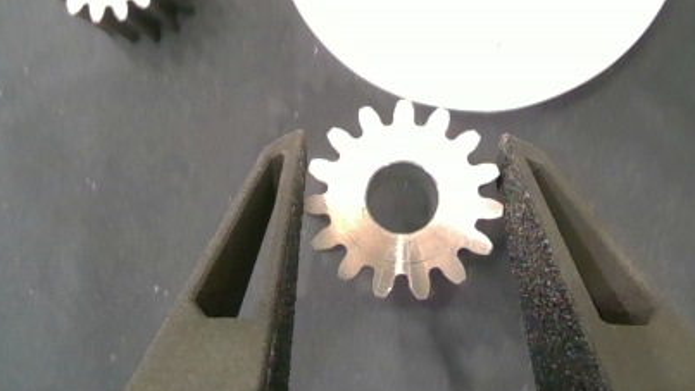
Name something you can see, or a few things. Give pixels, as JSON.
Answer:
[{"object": "planetary gear", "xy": [404, 198]}]

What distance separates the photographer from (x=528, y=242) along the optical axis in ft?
0.33

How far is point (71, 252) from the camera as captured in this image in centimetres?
19.4

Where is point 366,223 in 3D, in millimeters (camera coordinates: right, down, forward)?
(4, 6, 116)

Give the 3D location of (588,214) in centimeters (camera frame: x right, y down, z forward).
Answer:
(4.2, 0.3, 9.7)

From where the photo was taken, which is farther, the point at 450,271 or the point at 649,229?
the point at 649,229

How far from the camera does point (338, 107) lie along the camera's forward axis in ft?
0.62

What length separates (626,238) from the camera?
0.18 metres

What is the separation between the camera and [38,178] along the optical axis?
0.641 feet

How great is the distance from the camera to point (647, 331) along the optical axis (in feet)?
0.25

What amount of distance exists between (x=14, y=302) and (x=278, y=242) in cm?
15.3

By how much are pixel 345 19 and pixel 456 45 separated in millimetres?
38

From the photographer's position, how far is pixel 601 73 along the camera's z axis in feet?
0.61

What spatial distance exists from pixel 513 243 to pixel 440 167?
0.070 feet

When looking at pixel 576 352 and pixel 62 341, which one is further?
pixel 62 341

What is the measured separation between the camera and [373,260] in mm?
116

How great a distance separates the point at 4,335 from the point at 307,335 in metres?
0.11

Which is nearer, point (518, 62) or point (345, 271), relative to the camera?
point (345, 271)
